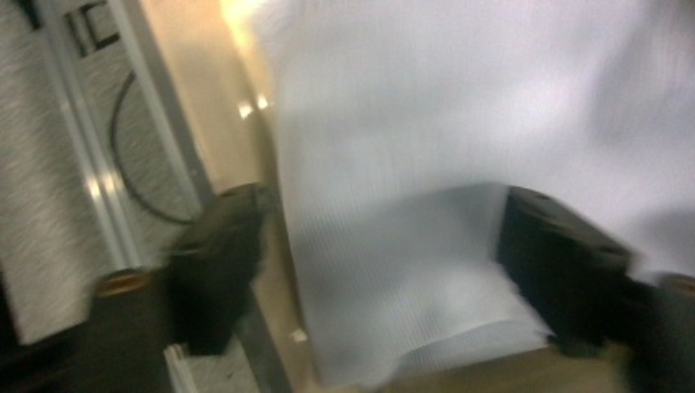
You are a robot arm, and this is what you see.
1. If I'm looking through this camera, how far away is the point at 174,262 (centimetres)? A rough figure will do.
7 cm
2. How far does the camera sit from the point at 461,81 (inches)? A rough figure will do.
5 in
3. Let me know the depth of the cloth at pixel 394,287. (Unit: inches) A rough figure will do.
6 in
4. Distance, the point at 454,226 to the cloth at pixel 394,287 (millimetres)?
34 mm
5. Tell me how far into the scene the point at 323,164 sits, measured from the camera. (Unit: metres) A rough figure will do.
0.13 m
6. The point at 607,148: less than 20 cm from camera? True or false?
True
